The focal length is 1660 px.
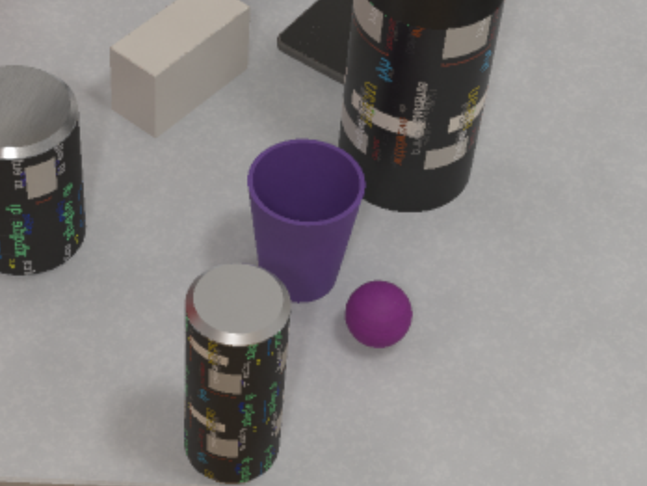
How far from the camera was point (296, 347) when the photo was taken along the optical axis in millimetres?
980

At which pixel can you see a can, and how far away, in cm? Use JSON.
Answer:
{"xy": [235, 371], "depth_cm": 83.1}

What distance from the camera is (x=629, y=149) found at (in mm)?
1106

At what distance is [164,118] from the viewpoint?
107.7 centimetres

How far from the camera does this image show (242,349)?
817 mm

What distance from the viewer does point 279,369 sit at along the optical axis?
85.1 centimetres

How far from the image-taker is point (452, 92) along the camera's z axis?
98.0cm

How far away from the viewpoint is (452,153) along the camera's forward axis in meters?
1.025

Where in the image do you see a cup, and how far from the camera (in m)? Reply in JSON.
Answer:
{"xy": [303, 196], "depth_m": 1.003}

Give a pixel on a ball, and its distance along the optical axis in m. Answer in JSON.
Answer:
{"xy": [378, 313], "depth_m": 0.955}

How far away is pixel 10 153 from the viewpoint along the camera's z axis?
0.918 meters

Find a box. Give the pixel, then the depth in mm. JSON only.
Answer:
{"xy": [179, 58], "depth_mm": 1053}
